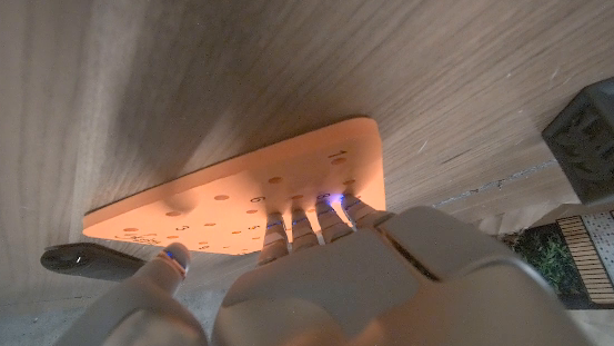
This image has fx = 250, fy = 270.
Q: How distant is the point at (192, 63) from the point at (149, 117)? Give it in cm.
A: 2.6 centimeters.
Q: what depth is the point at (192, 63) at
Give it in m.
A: 0.067 meters.
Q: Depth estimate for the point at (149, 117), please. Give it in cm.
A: 8.0 centimeters.
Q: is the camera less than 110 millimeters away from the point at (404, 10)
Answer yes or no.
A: Yes.
